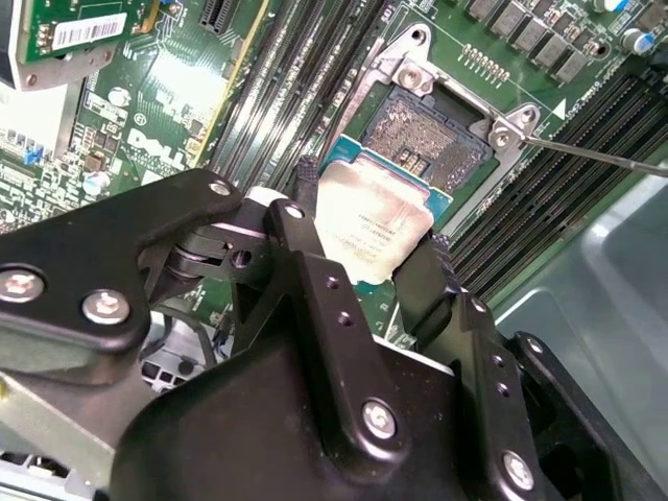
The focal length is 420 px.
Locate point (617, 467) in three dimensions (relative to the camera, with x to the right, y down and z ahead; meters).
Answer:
(0.056, 0.043, 0.081)

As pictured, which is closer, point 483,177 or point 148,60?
point 148,60

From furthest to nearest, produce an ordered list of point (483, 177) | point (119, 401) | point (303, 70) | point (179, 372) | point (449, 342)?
point (179, 372) → point (483, 177) → point (303, 70) → point (449, 342) → point (119, 401)

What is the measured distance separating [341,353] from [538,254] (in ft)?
0.556

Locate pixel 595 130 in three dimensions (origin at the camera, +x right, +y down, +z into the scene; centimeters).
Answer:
(10.9, -4.8, 16.9)

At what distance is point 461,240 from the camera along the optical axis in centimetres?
20.3

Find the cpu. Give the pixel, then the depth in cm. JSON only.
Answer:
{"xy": [365, 210], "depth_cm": 14.3}

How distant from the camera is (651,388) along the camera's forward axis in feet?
0.467

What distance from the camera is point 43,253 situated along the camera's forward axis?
0.209ft

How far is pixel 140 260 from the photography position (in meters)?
0.077

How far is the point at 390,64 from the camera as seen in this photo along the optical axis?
15.9 centimetres

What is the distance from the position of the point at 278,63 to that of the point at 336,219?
6.7 centimetres

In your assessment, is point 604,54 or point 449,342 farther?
point 604,54

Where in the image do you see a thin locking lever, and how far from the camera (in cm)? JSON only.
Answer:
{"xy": [600, 157], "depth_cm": 13.4}

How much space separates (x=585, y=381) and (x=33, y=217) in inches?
10.51

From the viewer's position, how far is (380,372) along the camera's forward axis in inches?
2.76

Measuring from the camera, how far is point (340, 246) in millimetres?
152

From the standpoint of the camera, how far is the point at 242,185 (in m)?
0.190

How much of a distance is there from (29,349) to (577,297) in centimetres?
20.0
